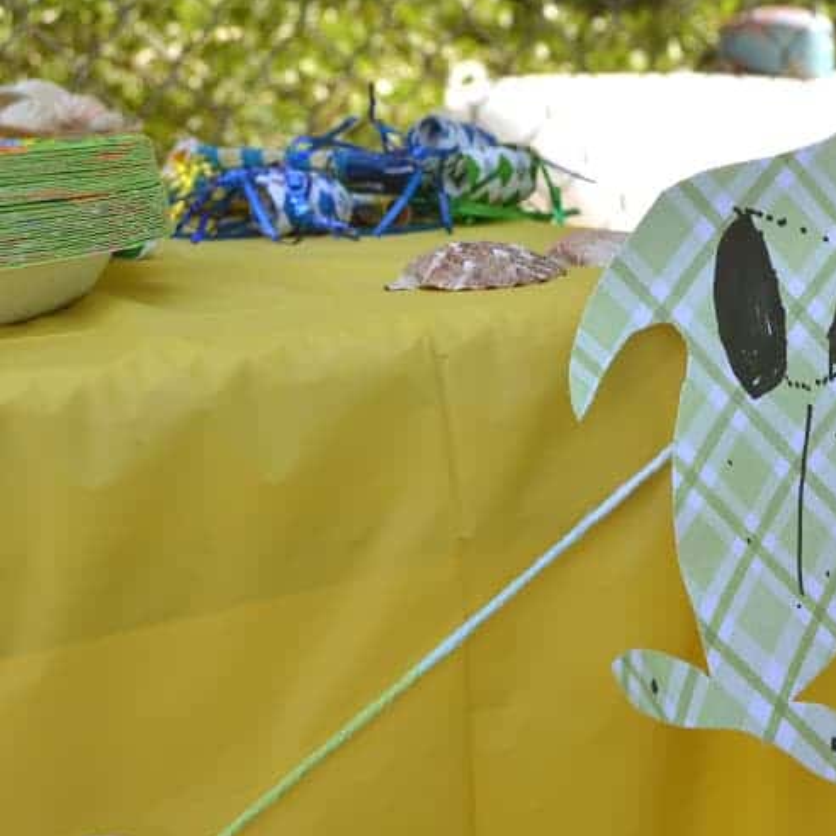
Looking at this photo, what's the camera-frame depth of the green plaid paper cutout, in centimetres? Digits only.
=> 81.4
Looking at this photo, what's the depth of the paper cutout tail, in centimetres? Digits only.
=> 82.3
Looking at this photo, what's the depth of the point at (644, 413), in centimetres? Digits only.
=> 83.9
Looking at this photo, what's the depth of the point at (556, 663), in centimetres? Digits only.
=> 84.5
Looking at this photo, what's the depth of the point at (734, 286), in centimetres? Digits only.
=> 80.4
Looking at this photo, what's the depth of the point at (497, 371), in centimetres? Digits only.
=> 81.3
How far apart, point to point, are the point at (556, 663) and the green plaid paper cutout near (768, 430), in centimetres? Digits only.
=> 12.0
